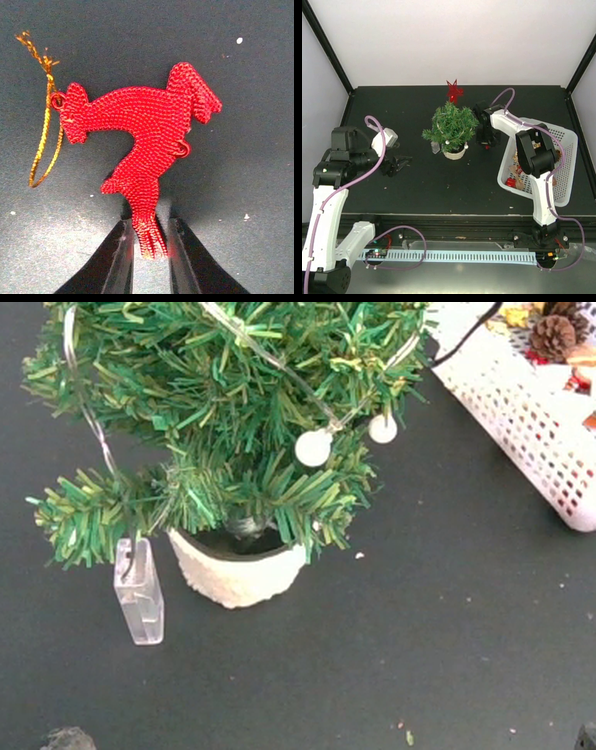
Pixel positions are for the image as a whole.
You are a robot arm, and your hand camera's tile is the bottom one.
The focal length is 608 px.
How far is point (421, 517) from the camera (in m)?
0.484
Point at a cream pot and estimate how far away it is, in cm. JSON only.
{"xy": [238, 573], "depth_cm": 37.1}
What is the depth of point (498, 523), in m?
0.492
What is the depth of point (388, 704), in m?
0.392
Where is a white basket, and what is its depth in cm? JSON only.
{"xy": [535, 440], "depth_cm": 48.1}
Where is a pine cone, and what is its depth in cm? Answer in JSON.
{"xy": [554, 337], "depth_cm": 60.4}
